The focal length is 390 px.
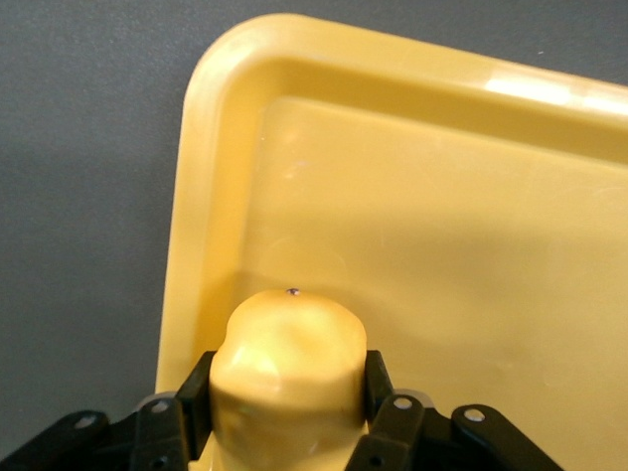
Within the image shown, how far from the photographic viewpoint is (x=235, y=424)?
4.92 inches

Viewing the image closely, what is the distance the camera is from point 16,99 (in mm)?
166

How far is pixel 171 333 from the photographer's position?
161 millimetres

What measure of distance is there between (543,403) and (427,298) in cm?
8.9

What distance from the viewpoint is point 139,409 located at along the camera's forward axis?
0.12m

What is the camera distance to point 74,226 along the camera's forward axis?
179 millimetres

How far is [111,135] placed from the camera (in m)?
0.17

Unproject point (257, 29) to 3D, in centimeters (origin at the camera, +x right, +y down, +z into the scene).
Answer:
(-2.0, -7.4, 13.8)

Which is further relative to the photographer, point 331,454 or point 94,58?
point 94,58

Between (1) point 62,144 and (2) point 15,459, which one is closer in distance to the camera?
(2) point 15,459

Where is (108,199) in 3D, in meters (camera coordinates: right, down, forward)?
(-0.094, -0.017, 0.177)

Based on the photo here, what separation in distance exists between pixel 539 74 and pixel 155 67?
0.15 m

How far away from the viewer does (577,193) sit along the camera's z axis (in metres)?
0.18

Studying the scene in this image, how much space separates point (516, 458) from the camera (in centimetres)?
8.9

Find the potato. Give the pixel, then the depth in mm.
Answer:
(286, 369), 124 mm

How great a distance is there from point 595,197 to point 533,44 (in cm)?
7.5

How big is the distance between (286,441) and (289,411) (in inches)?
0.45

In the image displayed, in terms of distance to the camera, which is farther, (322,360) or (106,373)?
(106,373)
